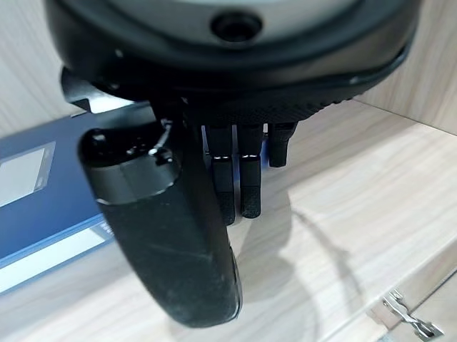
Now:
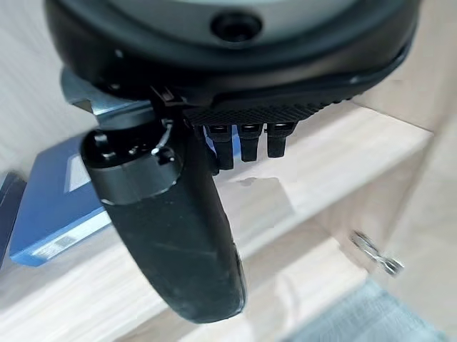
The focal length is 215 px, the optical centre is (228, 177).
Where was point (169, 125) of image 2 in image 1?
on the gripper
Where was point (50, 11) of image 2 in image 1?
on the gripper
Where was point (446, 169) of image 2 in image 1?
out of view
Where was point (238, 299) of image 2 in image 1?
on the gripper
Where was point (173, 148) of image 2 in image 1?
on the gripper
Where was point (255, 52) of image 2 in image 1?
on the gripper
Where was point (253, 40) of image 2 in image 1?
on the gripper
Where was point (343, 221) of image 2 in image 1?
hidden
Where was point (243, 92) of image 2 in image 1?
on the gripper
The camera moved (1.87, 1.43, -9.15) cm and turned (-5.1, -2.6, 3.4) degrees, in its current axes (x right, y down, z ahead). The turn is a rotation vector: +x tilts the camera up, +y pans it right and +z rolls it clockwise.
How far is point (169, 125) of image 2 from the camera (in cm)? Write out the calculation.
In image 1: it moves with the camera, so can't triangulate
Depth by eye ≈ 5.6 cm
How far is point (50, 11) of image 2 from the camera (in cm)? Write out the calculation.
In image 1: it moves with the camera, so can't triangulate
Depth by eye ≈ 4.4 cm
